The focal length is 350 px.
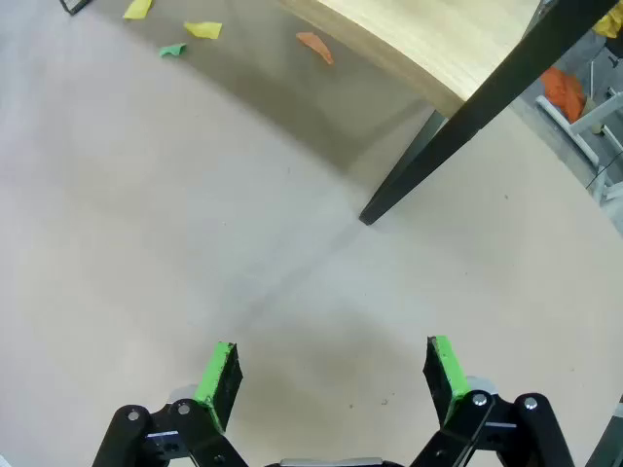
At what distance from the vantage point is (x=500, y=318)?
0.883 ft

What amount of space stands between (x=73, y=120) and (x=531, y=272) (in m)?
0.445

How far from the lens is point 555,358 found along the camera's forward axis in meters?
0.270

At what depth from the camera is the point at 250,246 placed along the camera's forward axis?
25.5 cm

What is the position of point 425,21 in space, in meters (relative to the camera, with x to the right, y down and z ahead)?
(0.046, -0.087, 0.115)

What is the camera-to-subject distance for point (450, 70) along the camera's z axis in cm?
11.2

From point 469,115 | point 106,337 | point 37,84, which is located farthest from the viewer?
point 37,84

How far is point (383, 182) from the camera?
0.902ft

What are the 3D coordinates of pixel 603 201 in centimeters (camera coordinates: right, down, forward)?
(147.6, -19.7, 132.2)

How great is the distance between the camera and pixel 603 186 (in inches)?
54.27

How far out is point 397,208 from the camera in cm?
27.3

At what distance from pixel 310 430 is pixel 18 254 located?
0.288 meters

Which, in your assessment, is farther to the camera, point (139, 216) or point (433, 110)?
point (433, 110)

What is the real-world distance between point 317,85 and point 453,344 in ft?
0.812

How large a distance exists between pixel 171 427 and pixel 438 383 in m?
0.091

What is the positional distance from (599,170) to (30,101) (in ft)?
7.043

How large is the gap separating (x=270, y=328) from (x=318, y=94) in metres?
0.196

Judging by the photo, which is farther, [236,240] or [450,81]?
[236,240]

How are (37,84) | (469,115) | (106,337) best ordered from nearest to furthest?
(469,115)
(106,337)
(37,84)

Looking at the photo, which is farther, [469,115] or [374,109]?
[374,109]

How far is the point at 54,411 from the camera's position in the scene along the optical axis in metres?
0.213

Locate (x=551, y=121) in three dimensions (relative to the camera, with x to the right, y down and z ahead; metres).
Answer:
(1.229, -0.612, 1.420)

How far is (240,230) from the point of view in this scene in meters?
0.257
